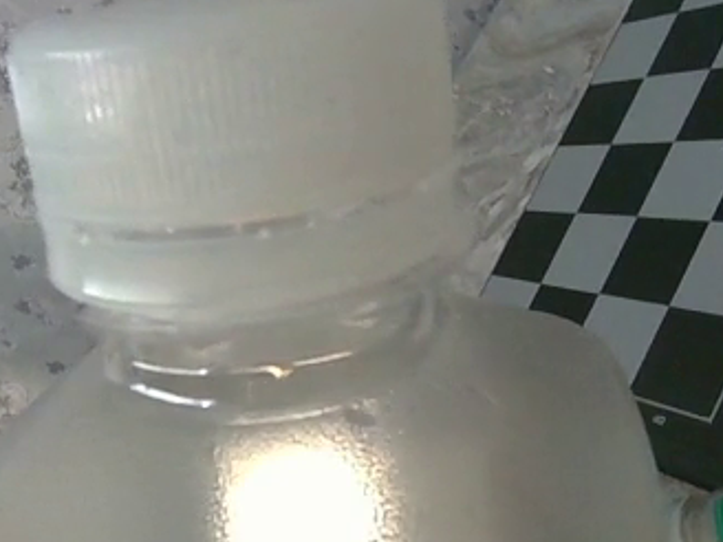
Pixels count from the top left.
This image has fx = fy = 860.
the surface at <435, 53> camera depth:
81 mm
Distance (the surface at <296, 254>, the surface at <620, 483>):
37 mm
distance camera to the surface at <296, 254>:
75 mm
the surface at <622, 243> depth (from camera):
391 mm
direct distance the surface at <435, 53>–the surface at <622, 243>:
329 mm
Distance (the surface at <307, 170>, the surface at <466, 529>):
32 mm
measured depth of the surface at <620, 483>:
81 mm
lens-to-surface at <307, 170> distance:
73 mm
